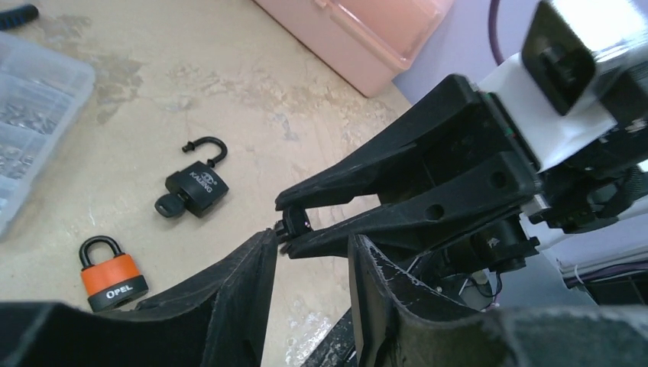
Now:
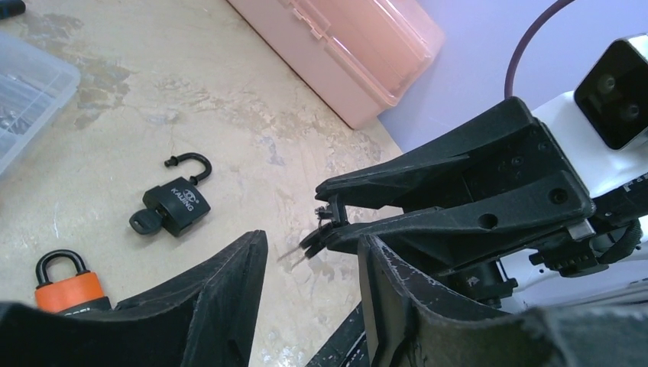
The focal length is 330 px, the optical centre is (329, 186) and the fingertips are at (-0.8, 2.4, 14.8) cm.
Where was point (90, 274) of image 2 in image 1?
[125, 256]
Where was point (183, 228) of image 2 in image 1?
[205, 209]
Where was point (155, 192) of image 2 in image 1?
[175, 177]
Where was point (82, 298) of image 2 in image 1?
[121, 277]
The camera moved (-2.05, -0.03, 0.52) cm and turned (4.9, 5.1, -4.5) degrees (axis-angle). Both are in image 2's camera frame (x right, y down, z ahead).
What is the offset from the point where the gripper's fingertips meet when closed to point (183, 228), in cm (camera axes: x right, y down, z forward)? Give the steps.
In image 1: (205, 209)
Lens distortion: small
Without the rotation = (205, 209) rotated by (-4.9, -5.1, 4.5) degrees = (166, 228)
Shift in x = 166 − 183 = -17 px
Pixels from centre = 166 − 329 = -163 px
Depth = (focal length × move right − pixels from centre × move ahead) ÷ shift = (330 × (-2.05) − (-163) × 0.52) ÷ (-17) = (-676.5 − (-84.76)) ÷ (-17) = -591.74 ÷ (-17) = 34.8 cm
Right of the camera = (x − centre x) × depth ÷ focal length = (183 − 329) × 34.8 ÷ 330 = -15.4 cm
Down from the camera = (y − centre y) × depth ÷ focal length = (228 − 186) × 34.8 ÷ 330 = 4.4 cm
From the fingertips = (right, down, depth) − fingertips = (-15.4, 4.4, 34.8) − (-0.8, 2.4, 14.8) = (-14.6, 2.0, 20.0) cm
Would the fingertips close on that exact spot? no
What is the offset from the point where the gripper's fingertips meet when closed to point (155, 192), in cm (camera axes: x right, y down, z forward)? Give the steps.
In image 1: (175, 177)
Lens distortion: small
Without the rotation = (175, 177) rotated by (-4.9, -5.1, 4.5) degrees = (138, 192)
Shift in x = 138 − 155 = -17 px
Pixels from centre = 138 − 329 = -191 px
Depth = (focal length × move right − pixels from centre × move ahead) ÷ shift = (330 × (-2.05) − (-191) × 0.52) ÷ (-17) = (-676.5 − (-99.32)) ÷ (-17) = -577.18 ÷ (-17) = 34.0 cm
Right of the camera = (x − centre x) × depth ÷ focal length = (155 − 329) × 34.0 ÷ 330 = -17.9 cm
Down from the camera = (y − centre y) × depth ÷ focal length = (192 − 186) × 34.0 ÷ 330 = 0.6 cm
From the fingertips = (right, down, depth) − fingertips = (-17.9, 0.6, 34.0) − (-0.8, 2.4, 14.8) = (-17.1, -1.8, 19.2) cm
Would the fingertips close on that exact spot? no
